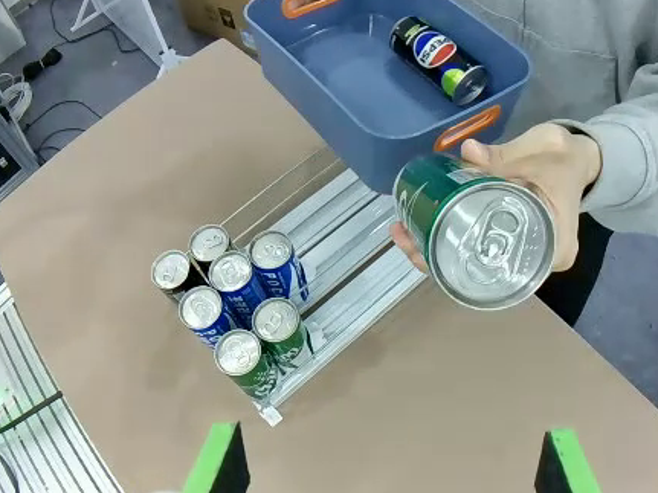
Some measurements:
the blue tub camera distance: 58.5 cm
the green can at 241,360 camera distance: 56.7 cm
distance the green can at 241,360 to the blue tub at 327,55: 35.3 cm
